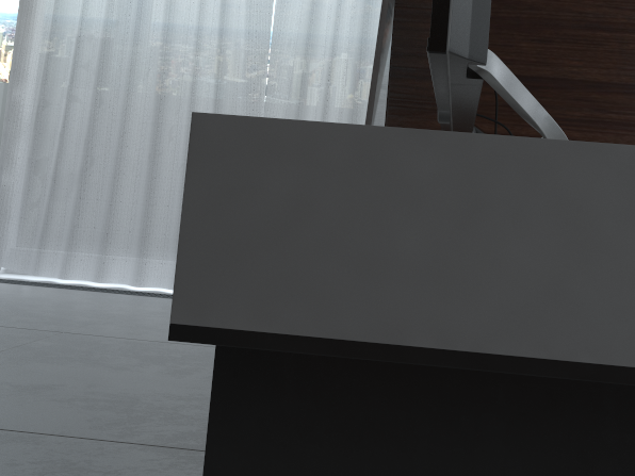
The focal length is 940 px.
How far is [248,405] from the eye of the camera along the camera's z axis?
1.03 metres

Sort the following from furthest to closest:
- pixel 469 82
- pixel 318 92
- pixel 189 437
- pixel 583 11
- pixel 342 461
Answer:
pixel 318 92 → pixel 583 11 → pixel 189 437 → pixel 469 82 → pixel 342 461

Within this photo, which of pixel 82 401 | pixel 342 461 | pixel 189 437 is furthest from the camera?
pixel 82 401

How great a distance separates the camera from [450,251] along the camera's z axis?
82cm

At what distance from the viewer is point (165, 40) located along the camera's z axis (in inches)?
158

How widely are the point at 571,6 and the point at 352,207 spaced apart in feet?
5.08

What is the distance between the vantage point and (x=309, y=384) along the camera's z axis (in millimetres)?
1017

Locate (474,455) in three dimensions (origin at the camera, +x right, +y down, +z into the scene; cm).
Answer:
(16, 22, 99)

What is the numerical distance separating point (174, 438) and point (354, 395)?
81cm

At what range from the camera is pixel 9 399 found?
1942 mm

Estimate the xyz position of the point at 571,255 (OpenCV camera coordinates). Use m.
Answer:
(0.22, 0.02, 0.80)

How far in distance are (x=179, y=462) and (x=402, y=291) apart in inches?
34.5

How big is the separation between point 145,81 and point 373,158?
3.43 metres

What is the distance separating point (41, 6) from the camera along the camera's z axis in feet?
13.6

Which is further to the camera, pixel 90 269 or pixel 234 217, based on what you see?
pixel 90 269

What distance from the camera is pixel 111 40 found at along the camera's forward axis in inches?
160

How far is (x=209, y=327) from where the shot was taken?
33.4 inches

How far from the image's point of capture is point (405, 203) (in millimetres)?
822

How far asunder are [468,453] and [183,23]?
335 cm

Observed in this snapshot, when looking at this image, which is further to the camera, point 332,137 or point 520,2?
point 520,2

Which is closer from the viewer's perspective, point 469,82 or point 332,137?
point 332,137

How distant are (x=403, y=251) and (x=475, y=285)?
69 millimetres

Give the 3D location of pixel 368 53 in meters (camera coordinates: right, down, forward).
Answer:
(0.21, -0.77, 3.90)
